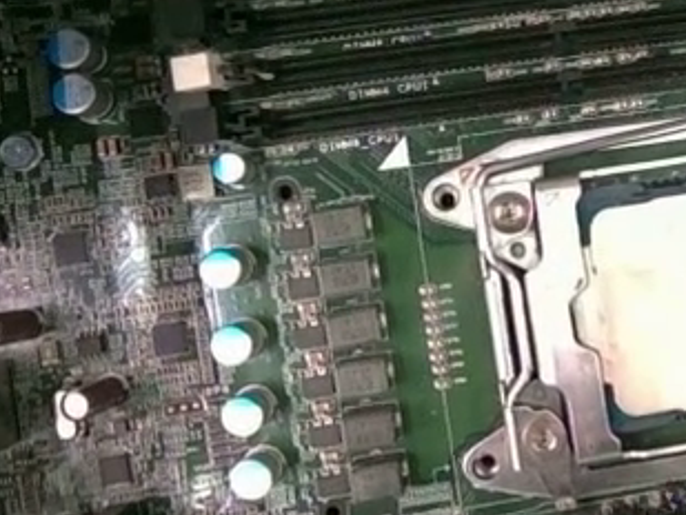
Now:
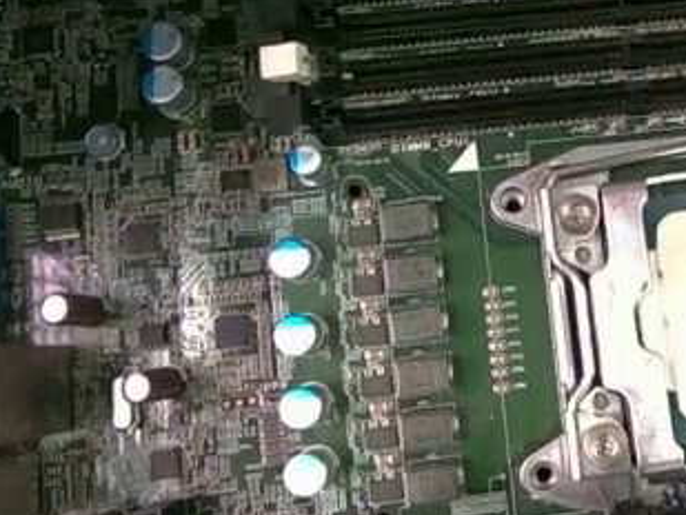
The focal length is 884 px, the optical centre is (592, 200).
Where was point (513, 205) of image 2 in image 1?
[447, 201]
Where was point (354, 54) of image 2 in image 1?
[274, 51]
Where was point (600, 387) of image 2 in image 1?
[538, 381]
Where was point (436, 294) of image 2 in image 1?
[372, 294]
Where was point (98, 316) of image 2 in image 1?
[33, 330]
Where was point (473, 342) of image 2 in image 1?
[413, 340]
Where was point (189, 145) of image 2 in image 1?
[110, 151]
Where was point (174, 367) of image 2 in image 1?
[115, 376]
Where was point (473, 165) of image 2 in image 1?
[404, 161]
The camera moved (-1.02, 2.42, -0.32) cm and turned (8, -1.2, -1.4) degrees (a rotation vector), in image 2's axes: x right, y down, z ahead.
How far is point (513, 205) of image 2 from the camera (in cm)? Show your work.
Match in image 1: (447, 201)
Lens distortion: small
Corrected for the turn = (447, 201) rotated by (-8, 1.2, 1.4) degrees = (463, 322)
Shift in y = 322 - 205 = 117 px
Pixels from centre = 322 - 200 = 122 px
Depth = (focal length * move down - pixels from centre * move ahead) / shift = (884 * 2.42 - 122 * (-0.32)) / 117 = (2139.28 - (-39.04)) / 117 = 2178.32 / 117 = 18.6 cm
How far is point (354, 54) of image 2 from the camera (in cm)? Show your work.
Match in image 1: (274, 51)
Lens distortion: small
Corrected for the turn = (274, 51) rotated by (-8, 1.2, 1.4) degrees = (301, 169)
Shift in y = 169 - 54 = 115 px
Pixels from centre = 169 - 200 = -31 px
Depth = (focal length * move down - pixels from centre * move ahead) / shift = (884 * 2.42 - (-31) * (-0.32)) / 115 = (2139.28 - 9.92) / 115 = 2129.36 / 115 = 18.5 cm
